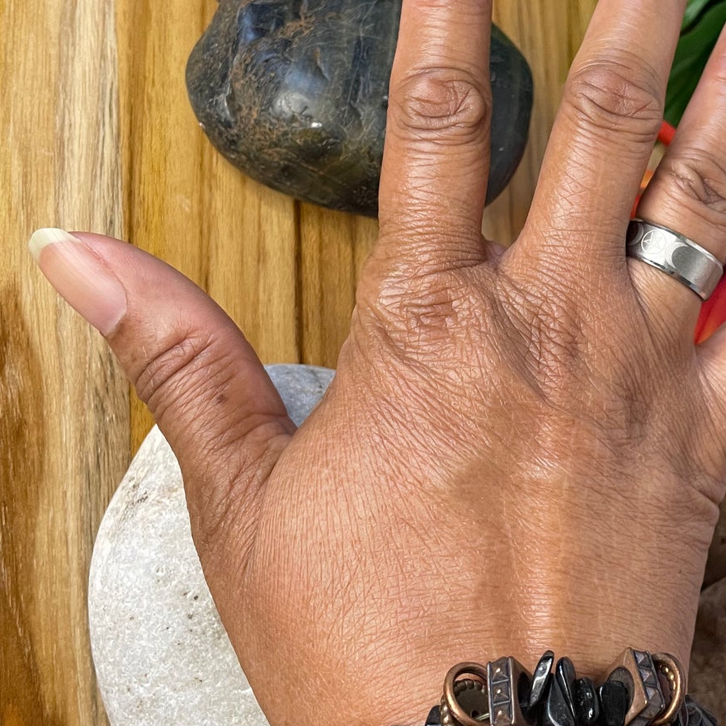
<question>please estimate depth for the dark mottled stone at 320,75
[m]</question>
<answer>0.393 metres</answer>
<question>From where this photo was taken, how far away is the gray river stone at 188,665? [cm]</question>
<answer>37.1 centimetres</answer>
